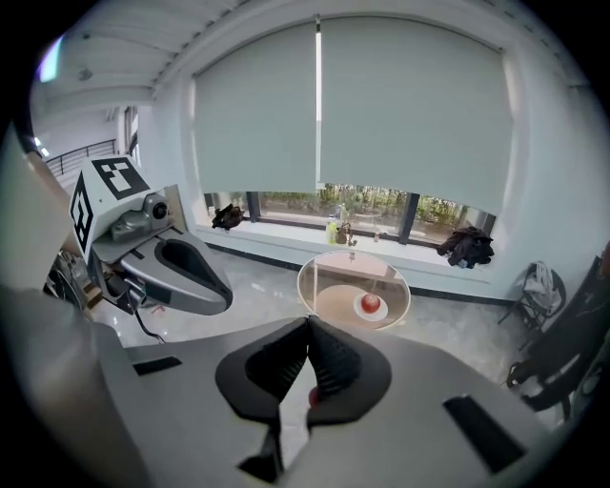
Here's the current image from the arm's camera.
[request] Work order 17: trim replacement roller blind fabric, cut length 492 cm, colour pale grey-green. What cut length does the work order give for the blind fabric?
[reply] The work order gives a cut length of 492 cm.
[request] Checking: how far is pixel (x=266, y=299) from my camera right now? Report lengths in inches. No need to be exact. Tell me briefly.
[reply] From where the picture was taken, pixel (x=266, y=299) is about 49 inches away.
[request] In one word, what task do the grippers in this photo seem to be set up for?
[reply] Grasping
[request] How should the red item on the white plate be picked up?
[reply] Gently, from both sides
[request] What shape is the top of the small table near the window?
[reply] Round or oval
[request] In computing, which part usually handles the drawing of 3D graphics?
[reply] The graphics card (GPU)
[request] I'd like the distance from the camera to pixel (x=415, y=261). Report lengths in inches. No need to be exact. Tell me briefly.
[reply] Looking through the camera, pixel (x=415, y=261) is about 42 inches away.
